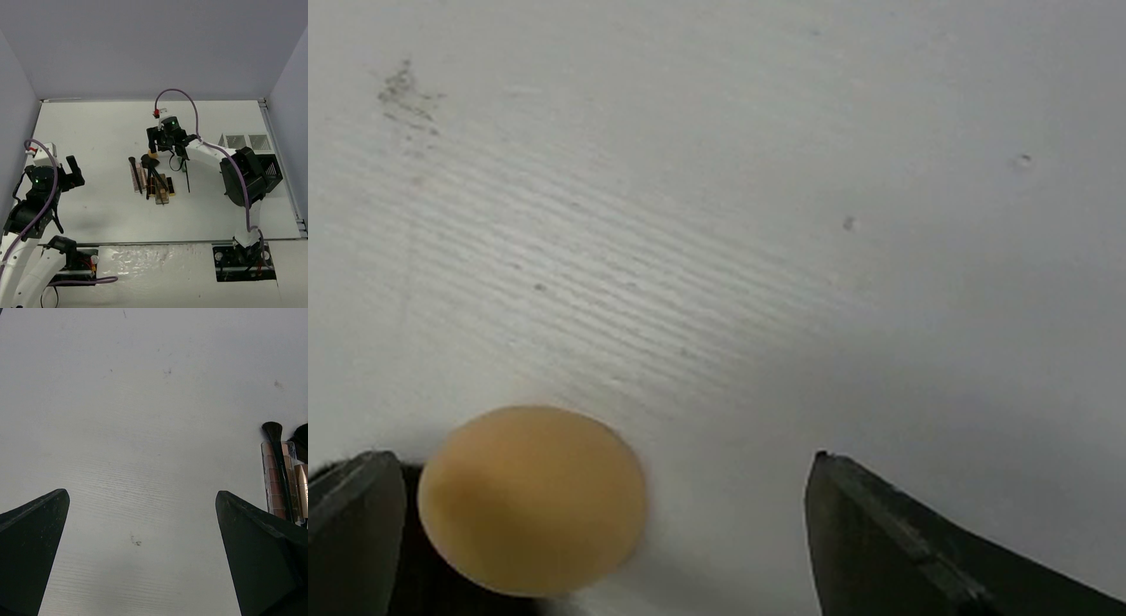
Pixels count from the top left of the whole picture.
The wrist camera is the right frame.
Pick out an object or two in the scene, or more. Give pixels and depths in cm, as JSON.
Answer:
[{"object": "sponge", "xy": [533, 502], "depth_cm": 18.2}]

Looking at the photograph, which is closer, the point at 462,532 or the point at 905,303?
the point at 462,532

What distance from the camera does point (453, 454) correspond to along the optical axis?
182 mm

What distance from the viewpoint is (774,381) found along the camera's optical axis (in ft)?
0.684

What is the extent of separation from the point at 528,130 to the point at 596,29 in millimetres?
28

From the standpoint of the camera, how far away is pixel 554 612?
0.203 metres

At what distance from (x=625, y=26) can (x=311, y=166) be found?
82 millimetres

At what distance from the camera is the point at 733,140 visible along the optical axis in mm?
214

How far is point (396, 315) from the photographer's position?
0.211m

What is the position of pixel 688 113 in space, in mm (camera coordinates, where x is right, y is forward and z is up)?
(-7, 215, 44)

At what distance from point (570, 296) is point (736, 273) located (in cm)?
3.8

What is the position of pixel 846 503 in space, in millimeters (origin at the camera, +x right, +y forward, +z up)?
(17, 124, -26)

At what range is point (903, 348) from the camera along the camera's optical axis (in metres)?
0.209

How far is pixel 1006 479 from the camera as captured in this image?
20.7cm

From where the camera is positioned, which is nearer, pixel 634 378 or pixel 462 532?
pixel 462 532

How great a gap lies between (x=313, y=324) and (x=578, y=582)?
87 millimetres

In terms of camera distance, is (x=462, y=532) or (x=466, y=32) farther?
(x=466, y=32)

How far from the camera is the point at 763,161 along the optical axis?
0.213 metres
